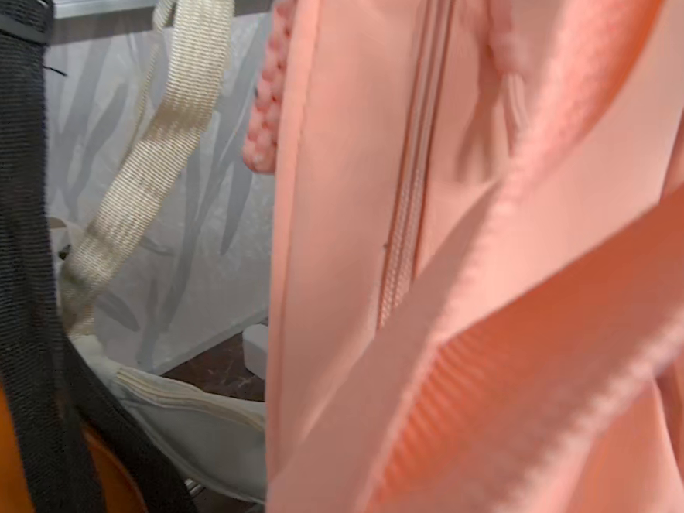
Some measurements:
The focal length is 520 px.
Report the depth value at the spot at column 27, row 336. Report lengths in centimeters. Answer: 18.1 centimeters
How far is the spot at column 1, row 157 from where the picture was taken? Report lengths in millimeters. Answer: 172 millimeters
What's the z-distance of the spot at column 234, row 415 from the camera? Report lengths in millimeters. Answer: 343 millimeters
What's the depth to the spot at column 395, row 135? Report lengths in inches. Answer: 5.4 inches
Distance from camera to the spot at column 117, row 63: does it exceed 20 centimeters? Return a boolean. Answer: True
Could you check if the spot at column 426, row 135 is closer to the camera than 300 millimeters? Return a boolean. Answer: True
